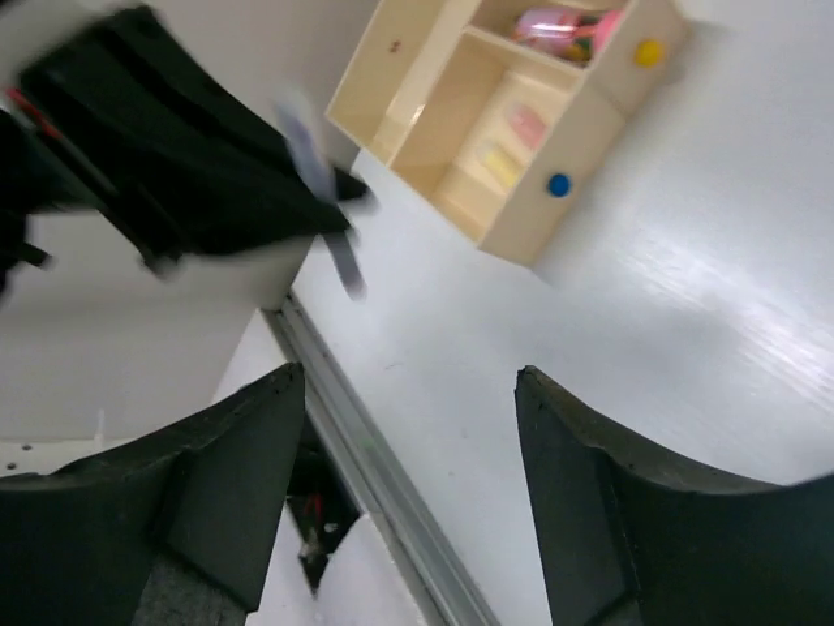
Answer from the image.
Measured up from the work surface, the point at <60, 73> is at 36 centimetres.
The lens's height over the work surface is 37 centimetres.
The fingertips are 27 centimetres off the work surface.
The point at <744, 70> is 0 centimetres above the work surface.
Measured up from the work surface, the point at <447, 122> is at 4 centimetres.
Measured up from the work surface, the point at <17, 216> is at 35 centimetres.
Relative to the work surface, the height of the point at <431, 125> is 5 centimetres.
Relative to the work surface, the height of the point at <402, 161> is 6 centimetres.
